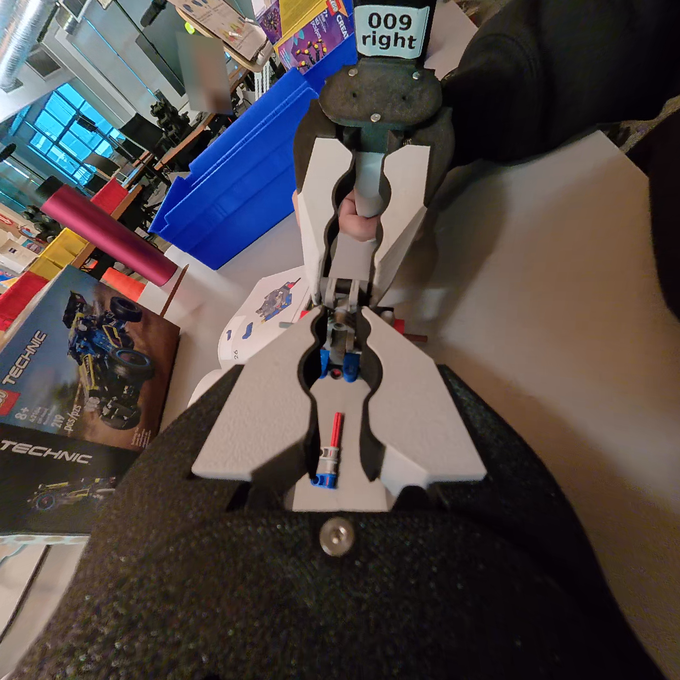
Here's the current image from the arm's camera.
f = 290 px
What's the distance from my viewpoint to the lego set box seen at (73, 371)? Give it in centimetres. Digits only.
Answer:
27.1
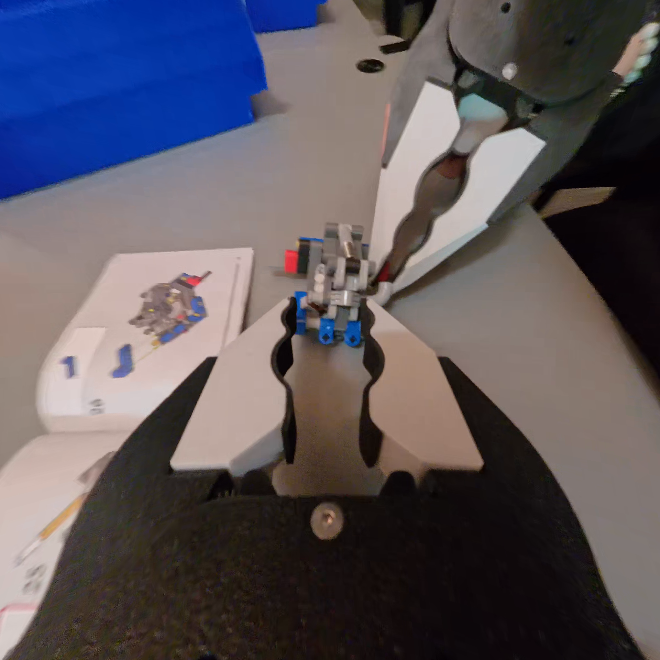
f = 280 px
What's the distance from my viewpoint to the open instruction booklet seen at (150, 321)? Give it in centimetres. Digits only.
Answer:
17.7
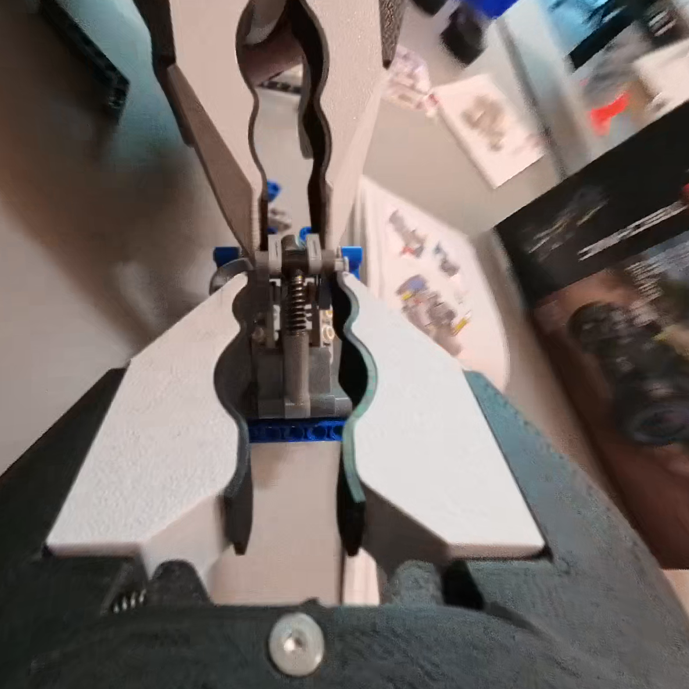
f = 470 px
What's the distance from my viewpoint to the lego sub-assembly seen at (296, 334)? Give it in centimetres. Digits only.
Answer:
13.9
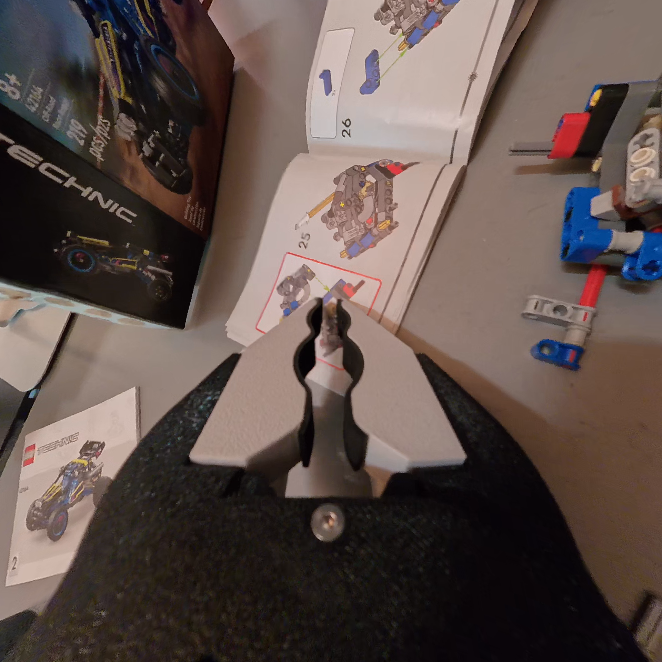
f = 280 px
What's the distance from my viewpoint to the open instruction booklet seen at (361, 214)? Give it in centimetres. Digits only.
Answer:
14.7
